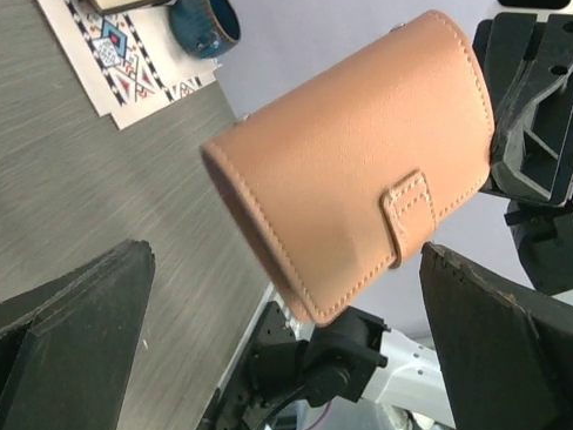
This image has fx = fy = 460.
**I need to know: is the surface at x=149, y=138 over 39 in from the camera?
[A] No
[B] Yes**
A

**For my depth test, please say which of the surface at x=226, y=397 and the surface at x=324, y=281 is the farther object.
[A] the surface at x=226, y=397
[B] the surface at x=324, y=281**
A

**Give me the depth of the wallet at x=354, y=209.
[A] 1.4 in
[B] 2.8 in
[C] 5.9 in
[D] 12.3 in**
C

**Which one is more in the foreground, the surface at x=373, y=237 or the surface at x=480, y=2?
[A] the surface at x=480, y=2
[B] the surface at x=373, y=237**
B

